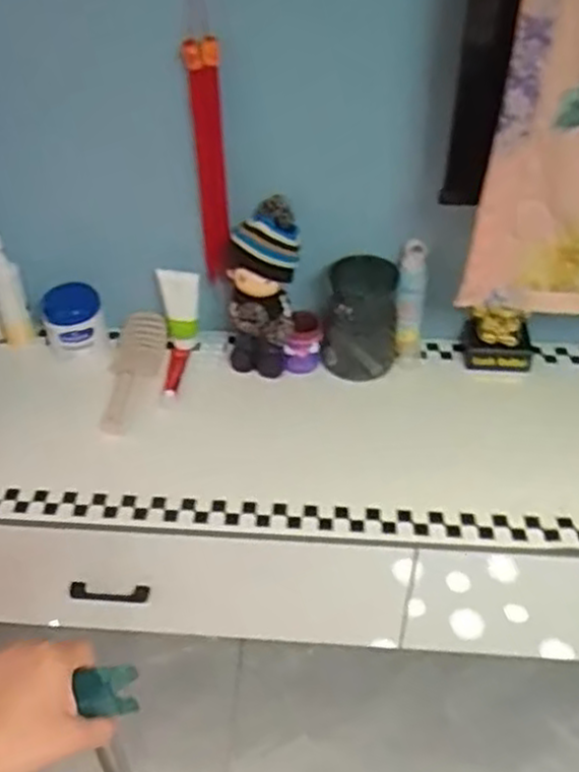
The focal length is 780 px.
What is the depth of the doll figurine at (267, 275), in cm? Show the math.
Opposite edges: (279, 194), (261, 376)
Physical size ≈ 26.8 cm
Apparent size = √((279 − 261)² + (376 − 194)²) = 183 px
Depth = focal length × physical size ÷ apparent size = 780 × 26.8 ÷ 183 = 114.2 cm
